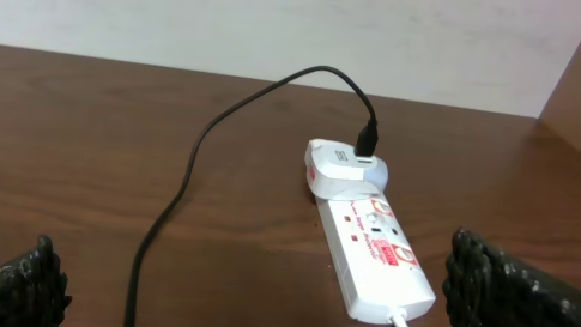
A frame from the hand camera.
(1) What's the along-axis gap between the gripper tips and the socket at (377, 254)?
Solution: Approximately 16.5 cm
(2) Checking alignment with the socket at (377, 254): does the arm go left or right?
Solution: Right
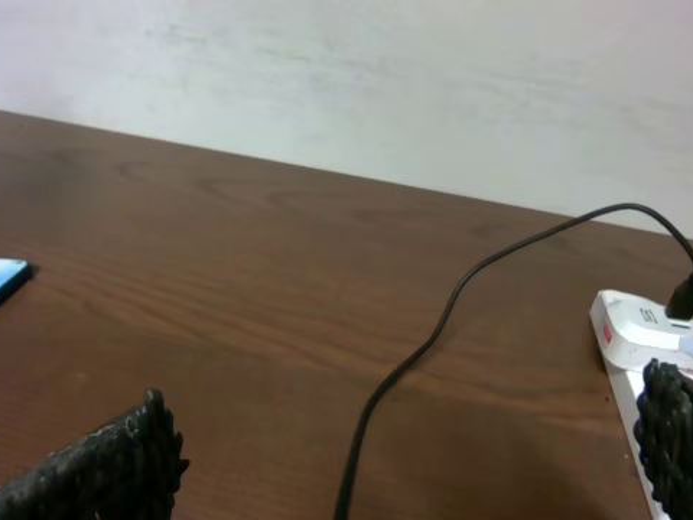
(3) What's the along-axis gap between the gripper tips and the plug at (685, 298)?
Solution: Approximately 21.5 cm
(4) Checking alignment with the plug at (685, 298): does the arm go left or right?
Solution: Right
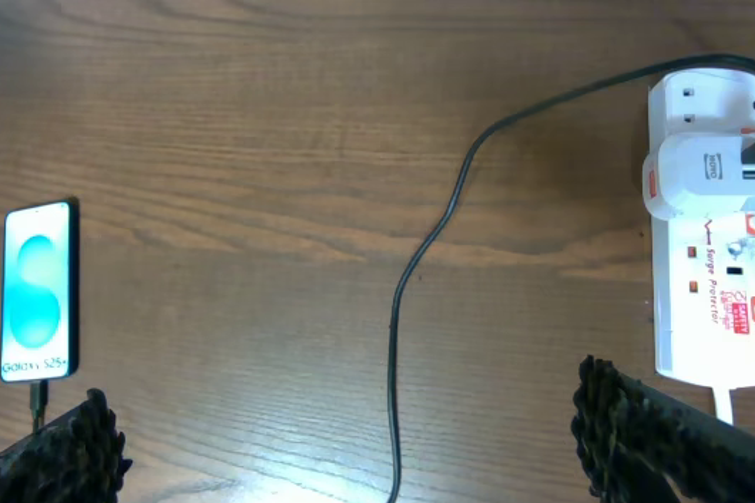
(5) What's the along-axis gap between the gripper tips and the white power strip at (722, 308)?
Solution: Approximately 16.9 cm
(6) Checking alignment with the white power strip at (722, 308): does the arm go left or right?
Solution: Right
